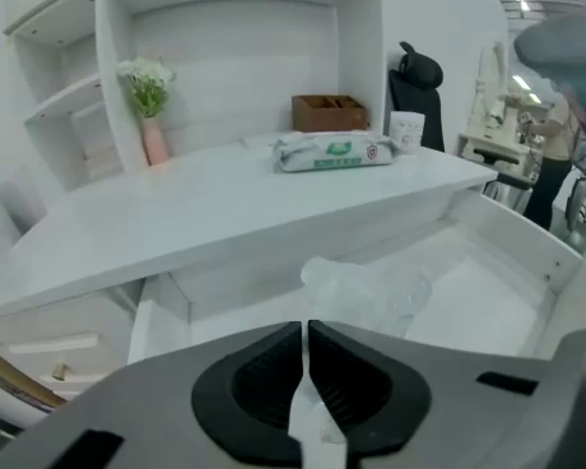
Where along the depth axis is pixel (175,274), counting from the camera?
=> Depth: 20.6 centimetres.
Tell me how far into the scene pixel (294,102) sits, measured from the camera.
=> About 55.7 centimetres from the camera.
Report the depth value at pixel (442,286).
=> Somewhere near 22.3 centimetres.
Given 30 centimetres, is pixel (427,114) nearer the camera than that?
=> no
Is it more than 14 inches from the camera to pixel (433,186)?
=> no
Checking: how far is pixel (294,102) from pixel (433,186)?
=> I'd say 54.8 centimetres.
